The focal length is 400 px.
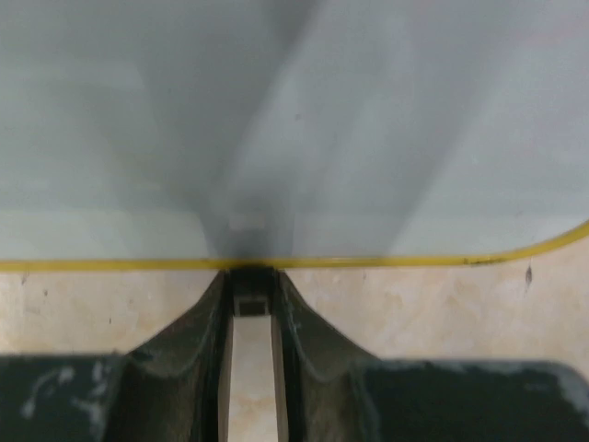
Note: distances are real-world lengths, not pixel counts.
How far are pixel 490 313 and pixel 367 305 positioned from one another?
5.7 cm

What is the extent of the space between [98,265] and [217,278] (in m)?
0.05

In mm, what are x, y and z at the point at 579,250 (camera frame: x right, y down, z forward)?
(125, 13, 183)

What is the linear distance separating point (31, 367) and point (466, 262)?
0.556 ft

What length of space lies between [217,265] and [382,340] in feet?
0.25

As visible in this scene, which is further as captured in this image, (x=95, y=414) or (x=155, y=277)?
(x=155, y=277)

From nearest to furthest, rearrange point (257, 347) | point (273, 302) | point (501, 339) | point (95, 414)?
1. point (95, 414)
2. point (273, 302)
3. point (257, 347)
4. point (501, 339)

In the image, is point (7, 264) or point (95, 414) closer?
point (95, 414)

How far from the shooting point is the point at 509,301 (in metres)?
0.18

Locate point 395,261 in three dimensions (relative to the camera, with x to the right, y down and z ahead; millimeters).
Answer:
(41, 16, 166)

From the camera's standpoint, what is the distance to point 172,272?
0.15m

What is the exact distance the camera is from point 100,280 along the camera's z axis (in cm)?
14.2

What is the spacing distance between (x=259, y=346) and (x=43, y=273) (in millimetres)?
85

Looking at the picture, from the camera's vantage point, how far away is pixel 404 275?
167 mm

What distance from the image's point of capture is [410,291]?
0.17m

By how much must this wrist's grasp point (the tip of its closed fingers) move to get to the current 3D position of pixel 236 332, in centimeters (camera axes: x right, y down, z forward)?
(-0.8, 2.2, 0.6)

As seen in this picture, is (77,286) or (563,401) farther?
(77,286)

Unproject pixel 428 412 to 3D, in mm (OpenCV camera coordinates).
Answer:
(11, 15, 32)

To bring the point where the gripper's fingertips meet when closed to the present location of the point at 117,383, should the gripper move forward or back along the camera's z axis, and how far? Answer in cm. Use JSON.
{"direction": "back", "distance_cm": 11.7}

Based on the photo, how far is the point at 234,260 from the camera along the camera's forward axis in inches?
6.06

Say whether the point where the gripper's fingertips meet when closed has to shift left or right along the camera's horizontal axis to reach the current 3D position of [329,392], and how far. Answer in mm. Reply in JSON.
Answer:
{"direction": "right", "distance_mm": 19}

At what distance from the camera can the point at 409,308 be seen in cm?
16.9

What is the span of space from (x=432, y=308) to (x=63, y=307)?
146 millimetres

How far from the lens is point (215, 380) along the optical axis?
6.8 cm

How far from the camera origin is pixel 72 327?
141 millimetres

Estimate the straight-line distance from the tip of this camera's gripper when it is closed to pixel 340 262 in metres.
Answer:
0.04

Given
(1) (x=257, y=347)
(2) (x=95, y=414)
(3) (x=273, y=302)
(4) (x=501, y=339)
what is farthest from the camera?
(4) (x=501, y=339)
